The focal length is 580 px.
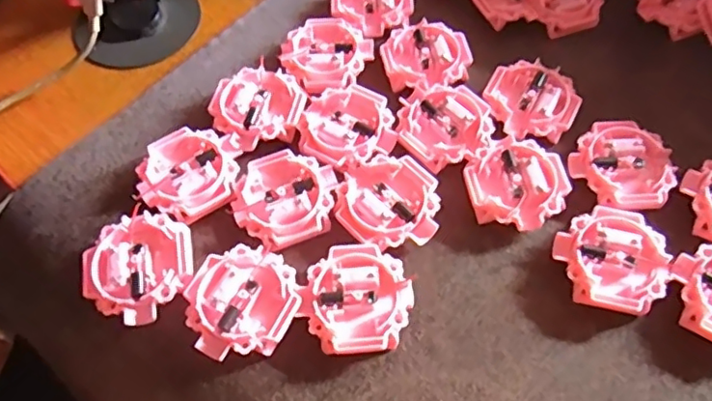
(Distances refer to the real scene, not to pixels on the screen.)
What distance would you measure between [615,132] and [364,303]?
169 millimetres

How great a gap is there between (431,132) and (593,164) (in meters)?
0.089

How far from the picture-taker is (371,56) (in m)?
0.358

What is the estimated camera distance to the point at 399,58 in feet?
1.158

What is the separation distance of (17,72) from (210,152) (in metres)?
0.166

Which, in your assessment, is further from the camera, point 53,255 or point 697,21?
point 697,21

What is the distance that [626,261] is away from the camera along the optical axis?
28.3 centimetres

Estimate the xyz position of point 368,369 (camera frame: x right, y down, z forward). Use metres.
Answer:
(0.006, 0.080, 0.275)

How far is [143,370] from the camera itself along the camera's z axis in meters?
0.290

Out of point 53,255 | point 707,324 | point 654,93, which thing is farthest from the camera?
point 654,93

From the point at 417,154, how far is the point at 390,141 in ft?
0.057

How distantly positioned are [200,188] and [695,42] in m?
0.317

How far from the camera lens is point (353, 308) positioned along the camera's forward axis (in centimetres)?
27.9

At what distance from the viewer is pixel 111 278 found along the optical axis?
287 millimetres

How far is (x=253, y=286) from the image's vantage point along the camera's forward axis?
0.283 m

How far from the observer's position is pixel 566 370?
0.893 ft

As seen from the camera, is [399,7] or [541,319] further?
[399,7]

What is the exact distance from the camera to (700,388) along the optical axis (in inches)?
10.46

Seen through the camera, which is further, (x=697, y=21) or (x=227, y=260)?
(x=697, y=21)

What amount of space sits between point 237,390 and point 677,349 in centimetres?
21.1

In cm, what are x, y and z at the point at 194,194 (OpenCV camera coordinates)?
(-8.5, -0.3, 30.9)

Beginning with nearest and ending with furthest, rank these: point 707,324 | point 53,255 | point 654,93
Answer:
point 707,324 < point 53,255 < point 654,93

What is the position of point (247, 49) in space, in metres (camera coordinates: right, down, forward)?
(-0.070, -0.097, 0.376)
